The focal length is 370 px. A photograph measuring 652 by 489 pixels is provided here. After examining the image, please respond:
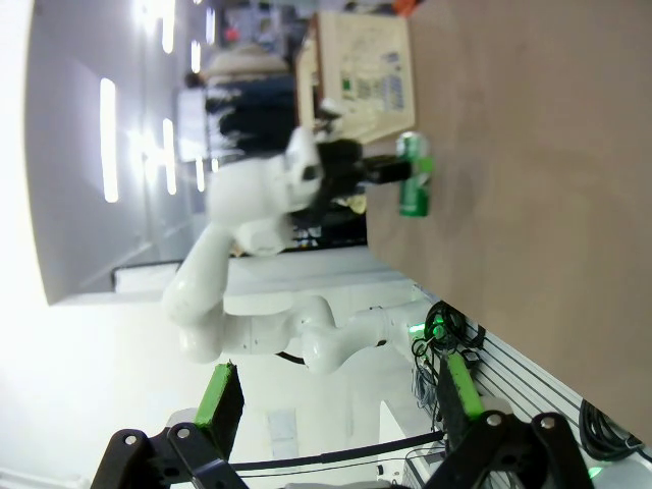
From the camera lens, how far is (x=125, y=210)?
2.21 m

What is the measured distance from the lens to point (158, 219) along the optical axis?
256.1 cm

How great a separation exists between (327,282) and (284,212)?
1.18 m

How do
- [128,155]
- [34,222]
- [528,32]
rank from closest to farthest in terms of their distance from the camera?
[528,32], [34,222], [128,155]

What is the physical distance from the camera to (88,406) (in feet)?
5.24

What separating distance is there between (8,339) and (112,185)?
1.16 meters

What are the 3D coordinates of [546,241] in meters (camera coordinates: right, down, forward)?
(0.276, -0.013, 0.410)

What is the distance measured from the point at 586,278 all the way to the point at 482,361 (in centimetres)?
51.2

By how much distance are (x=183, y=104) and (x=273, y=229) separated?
241.5cm

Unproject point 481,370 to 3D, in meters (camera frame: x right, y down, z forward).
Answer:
(0.370, 0.282, 0.806)

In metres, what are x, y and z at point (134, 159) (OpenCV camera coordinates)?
(-1.364, -0.662, 2.366)

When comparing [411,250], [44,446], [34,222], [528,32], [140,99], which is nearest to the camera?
[528,32]

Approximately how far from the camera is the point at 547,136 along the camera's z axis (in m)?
0.38

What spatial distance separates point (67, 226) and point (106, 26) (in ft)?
5.29

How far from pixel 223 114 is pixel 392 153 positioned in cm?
94.2

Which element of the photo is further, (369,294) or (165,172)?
(165,172)

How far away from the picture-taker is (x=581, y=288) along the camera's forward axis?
35.5cm

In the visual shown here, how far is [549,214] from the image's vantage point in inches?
15.69

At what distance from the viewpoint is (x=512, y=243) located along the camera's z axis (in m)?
0.48

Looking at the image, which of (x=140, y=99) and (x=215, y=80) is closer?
(x=215, y=80)

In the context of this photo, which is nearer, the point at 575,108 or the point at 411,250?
the point at 575,108

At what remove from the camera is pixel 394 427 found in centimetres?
105.3

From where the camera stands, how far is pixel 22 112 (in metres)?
1.39
